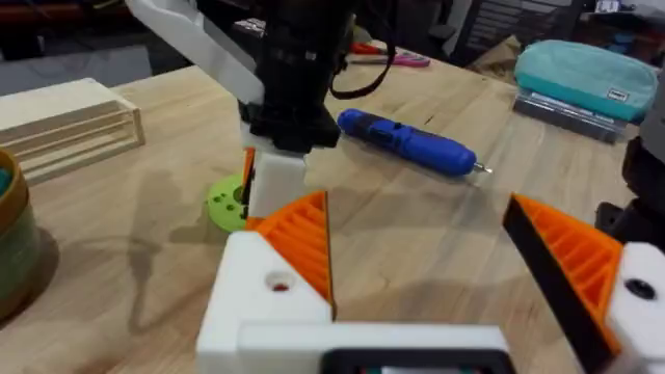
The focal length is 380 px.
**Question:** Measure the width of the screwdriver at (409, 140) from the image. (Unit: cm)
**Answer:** Somewhere near 4.6 cm.

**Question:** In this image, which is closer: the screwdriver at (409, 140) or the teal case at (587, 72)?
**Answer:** Closer: the screwdriver

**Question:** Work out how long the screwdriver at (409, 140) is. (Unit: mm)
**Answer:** 206 mm or so.

